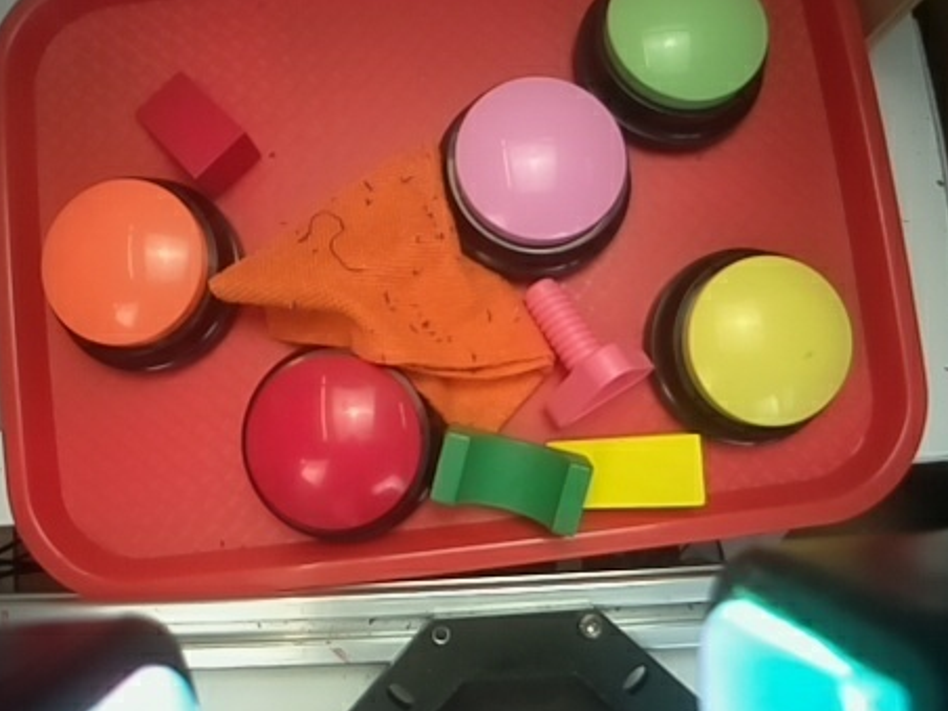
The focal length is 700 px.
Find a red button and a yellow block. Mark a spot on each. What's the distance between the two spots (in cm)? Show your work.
Red button: at (334, 439), depth: about 27.0 cm
Yellow block: at (642, 470), depth: about 29.2 cm
Offset across the image: about 12.7 cm
Depth offset = 29.2 - 27.0 = 2.2 cm
Straight-line distance = sqrt(offset across the image^2 + depth offset^2) = sqrt(12.7^2 + 2.2^2) = 12.9 cm
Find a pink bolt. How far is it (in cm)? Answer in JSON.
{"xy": [579, 351], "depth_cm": 28.5}
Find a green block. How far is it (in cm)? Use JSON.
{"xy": [514, 475], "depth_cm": 27.9}
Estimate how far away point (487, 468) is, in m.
0.278
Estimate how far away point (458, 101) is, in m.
0.314
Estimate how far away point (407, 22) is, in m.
0.316
